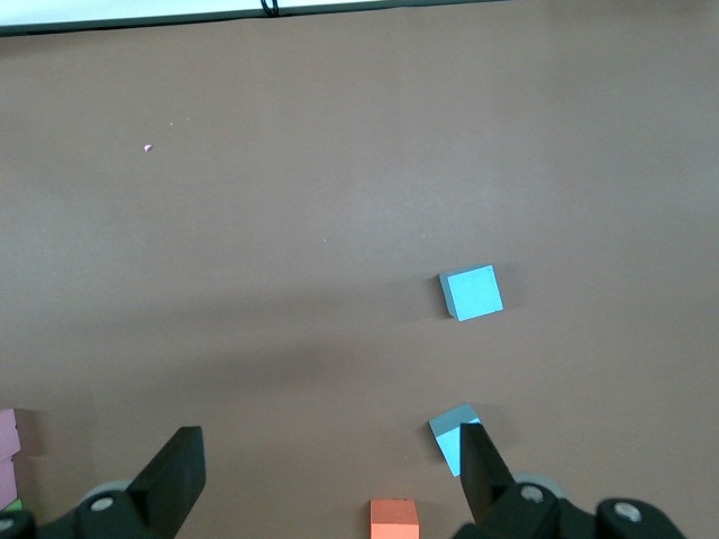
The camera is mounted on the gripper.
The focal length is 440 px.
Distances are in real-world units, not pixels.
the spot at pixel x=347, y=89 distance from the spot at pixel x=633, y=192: 16.6 in
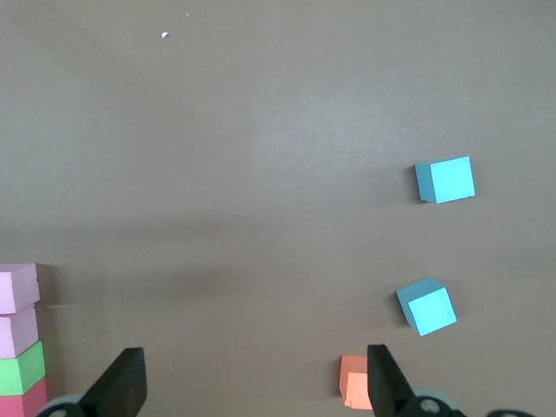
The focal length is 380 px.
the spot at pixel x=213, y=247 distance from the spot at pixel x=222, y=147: 6.3 in
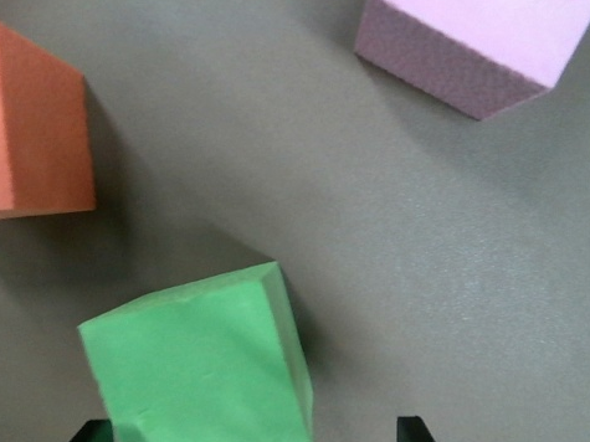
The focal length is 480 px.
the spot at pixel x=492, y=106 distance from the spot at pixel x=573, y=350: 4.3 in
